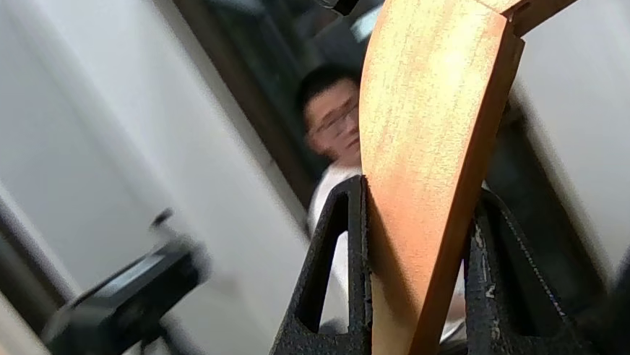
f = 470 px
When the spot at pixel (520, 147) and the person at (336, 128) are compared by camera distance, the farther is the spot at pixel (520, 147).
The depth at the spot at pixel (550, 128) is 1.27 metres.
The spot at pixel (602, 93) is at a depth of 1.22 metres.
